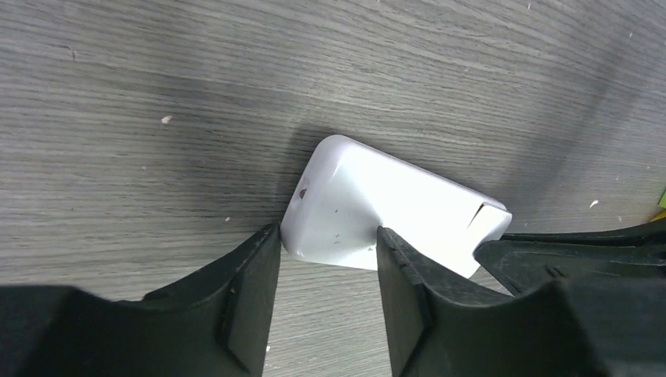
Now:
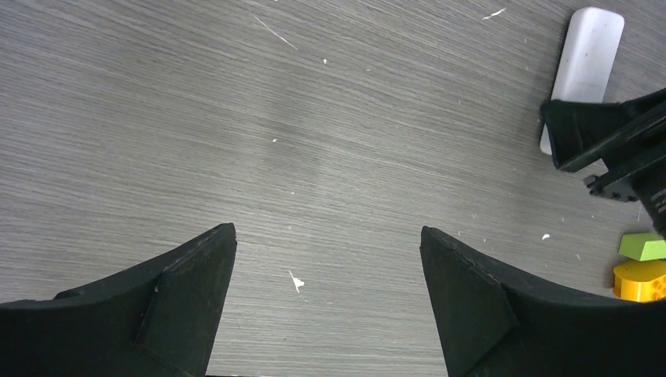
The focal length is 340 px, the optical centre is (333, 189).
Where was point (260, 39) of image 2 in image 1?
out of view
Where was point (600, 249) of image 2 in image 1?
[642, 205]
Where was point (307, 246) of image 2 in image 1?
hidden
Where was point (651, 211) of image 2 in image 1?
moved
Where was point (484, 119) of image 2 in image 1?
[558, 39]
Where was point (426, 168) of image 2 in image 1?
[463, 135]
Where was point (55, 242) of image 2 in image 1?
out of view
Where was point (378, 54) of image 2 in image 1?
out of view
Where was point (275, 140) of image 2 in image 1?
[166, 120]
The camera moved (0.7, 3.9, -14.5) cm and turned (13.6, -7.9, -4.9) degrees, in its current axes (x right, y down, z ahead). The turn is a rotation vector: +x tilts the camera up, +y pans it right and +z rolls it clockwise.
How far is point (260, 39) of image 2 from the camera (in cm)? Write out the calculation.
Match in image 1: out of view, so can't triangulate
Depth by eye ~ 24.8 cm
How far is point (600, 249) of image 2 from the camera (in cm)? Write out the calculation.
Match in image 1: (642, 205)
Lens distortion: small
Corrected for the turn = (642, 205) rotated by (-13.6, 7.9, 4.9) degrees = (756, 333)
Parallax in x = 756 - 600 = 156 px
Pixels from centre = 756 - 333 = 423 px
Depth = (focal length * move right - pixels from centre * move ahead) / parallax = (340 * 0.7 - 423 * (-14.5)) / 156 = (238 - (-6133.5)) / 156 = 6371.5 / 156 = 40.8 cm
